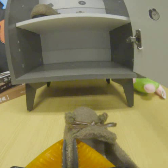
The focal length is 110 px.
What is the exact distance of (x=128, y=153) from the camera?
0.578 feet

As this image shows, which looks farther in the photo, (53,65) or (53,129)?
(53,65)

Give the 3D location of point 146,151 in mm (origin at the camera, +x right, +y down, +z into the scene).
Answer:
(148, 160, 175)

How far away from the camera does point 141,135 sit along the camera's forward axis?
22.9 cm

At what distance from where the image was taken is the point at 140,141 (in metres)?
0.209

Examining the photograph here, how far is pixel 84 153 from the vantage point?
0.101 metres

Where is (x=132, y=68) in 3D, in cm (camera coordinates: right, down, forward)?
(15.6, -6.3, 33.1)

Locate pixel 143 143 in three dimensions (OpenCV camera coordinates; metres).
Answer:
(0.149, 0.151, 0.200)

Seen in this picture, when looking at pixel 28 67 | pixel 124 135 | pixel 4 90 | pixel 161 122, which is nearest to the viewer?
pixel 124 135

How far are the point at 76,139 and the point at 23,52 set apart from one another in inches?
13.81

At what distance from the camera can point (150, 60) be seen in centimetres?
22.6

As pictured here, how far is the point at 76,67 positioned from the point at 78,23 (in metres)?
0.189

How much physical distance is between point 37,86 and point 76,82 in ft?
1.037

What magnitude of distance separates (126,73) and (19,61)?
324mm

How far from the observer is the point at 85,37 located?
1.597 feet

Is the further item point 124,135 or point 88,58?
point 88,58

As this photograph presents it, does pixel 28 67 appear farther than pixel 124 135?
Yes

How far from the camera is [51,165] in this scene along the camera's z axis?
0.233 feet

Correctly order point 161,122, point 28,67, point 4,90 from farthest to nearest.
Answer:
1. point 4,90
2. point 28,67
3. point 161,122

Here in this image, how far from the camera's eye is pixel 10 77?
45.1cm

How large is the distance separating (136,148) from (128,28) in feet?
1.259

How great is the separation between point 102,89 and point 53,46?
33.5 cm

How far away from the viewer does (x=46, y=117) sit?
0.317 meters
